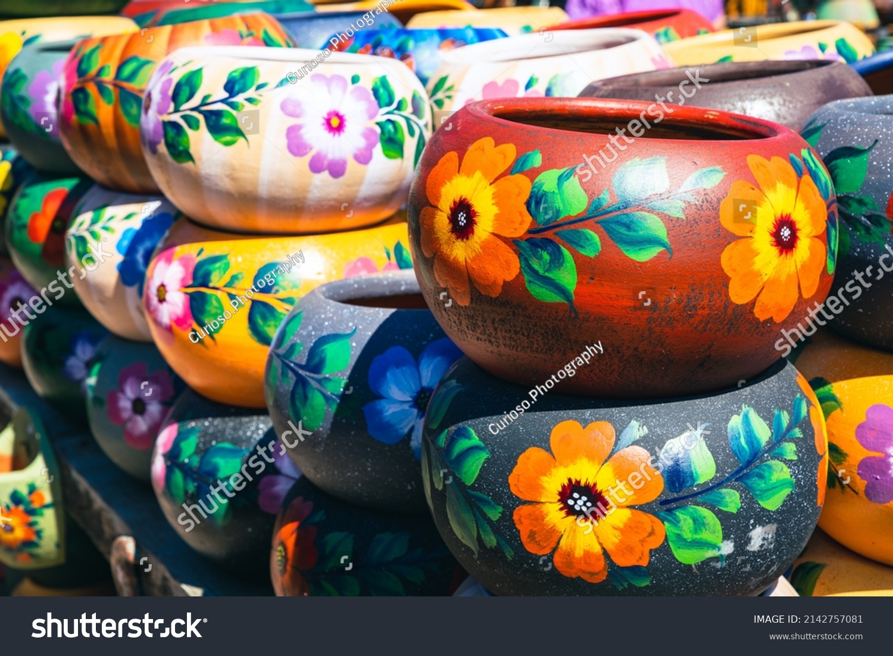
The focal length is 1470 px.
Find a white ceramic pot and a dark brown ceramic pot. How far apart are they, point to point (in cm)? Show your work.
White ceramic pot: pixel (285, 136), depth ≈ 152.0 cm
Dark brown ceramic pot: pixel (743, 87), depth ≈ 137.7 cm
Gap in the image plane ≈ 44.6 cm
Depth gap = 152.0 − 137.7 = 14.3 cm
Distance = √(gap in the image plane² + depth gap²) = √(44.6² + 14.3²) = 46.8 cm
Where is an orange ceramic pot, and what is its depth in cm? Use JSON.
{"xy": [244, 297], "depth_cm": 157.1}
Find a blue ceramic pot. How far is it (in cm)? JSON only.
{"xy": [417, 44], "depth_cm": 186.9}
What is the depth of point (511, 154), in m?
1.13
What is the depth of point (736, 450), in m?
1.15
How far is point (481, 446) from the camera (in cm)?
117.6
